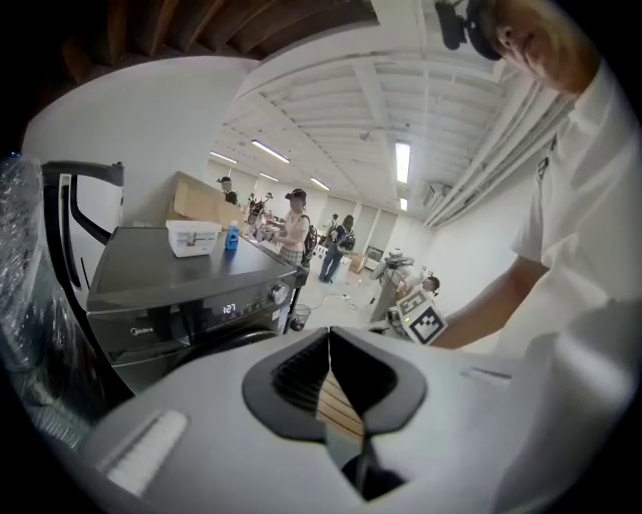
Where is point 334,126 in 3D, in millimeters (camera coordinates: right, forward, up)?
(157, 2068, 2114)

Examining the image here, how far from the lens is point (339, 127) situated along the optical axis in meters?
2.055

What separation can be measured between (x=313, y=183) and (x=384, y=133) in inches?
131.66

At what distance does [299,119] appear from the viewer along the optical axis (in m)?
2.112

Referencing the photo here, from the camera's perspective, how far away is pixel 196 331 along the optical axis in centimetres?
25.6

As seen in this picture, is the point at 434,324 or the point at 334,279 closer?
the point at 434,324

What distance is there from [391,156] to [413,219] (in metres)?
2.788

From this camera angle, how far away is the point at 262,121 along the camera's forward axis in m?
2.362

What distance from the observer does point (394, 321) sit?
25.1 cm

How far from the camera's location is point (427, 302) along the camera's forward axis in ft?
0.681

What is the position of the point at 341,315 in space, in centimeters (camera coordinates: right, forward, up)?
(27.6, 240.8, -103.0)

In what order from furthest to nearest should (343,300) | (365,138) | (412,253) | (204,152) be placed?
1. (412,253)
2. (343,300)
3. (365,138)
4. (204,152)

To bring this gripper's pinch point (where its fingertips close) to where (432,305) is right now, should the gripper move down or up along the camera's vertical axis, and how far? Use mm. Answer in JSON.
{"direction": "down", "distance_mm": 30}

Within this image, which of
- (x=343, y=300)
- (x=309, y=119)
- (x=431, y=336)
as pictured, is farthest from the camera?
(x=343, y=300)

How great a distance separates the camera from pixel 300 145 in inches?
118.51

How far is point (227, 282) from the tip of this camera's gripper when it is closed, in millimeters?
348

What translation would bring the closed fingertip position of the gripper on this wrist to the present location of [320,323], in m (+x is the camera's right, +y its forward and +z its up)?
(-0.074, 1.951, -0.951)

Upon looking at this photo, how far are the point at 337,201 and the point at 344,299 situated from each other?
3.227 metres

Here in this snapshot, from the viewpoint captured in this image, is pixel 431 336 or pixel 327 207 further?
pixel 327 207

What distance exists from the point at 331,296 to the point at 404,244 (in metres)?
2.919

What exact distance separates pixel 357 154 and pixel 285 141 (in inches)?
67.85

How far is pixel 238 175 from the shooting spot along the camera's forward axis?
4449mm

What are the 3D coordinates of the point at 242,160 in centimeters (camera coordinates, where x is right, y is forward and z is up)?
(-283.1, 429.7, 322.2)

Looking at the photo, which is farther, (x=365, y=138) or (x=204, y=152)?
(x=365, y=138)

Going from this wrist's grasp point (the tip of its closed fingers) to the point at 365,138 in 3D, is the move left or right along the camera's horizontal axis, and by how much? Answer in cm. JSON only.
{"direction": "right", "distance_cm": 51.1}

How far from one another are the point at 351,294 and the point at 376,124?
10.212 feet

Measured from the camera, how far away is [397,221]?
174.07 inches
